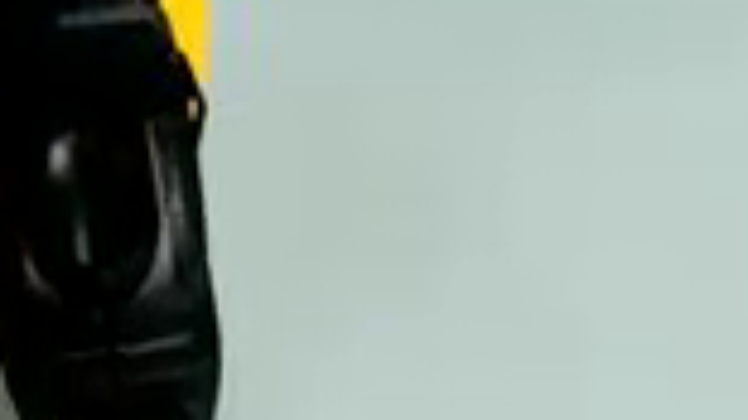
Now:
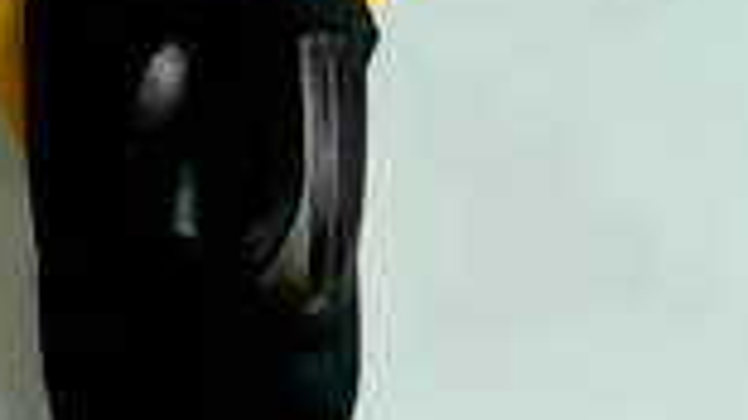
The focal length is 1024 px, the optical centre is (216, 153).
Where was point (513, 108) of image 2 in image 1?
[348, 128]
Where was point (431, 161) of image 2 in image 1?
[284, 182]
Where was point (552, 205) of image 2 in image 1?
[384, 204]
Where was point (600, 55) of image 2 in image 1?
[419, 70]
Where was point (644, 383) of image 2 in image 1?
[466, 334]
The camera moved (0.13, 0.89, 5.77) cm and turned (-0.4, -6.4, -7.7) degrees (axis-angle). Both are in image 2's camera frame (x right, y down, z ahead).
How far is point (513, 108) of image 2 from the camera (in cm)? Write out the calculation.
Match in image 1: (348, 128)
Lens distortion: too large to triangulate
Depth ≈ 24.6 cm
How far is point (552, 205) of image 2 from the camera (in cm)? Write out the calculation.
Match in image 1: (384, 204)
Lens distortion: too large to triangulate
Depth ≈ 21.5 cm
